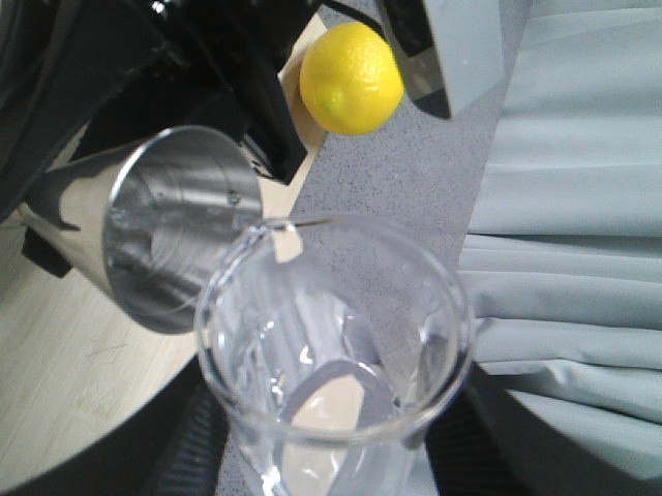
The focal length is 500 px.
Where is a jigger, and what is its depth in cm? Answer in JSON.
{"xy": [143, 214], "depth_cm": 12.4}
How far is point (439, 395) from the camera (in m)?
0.086
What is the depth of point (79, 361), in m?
0.229
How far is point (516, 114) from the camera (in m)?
0.714
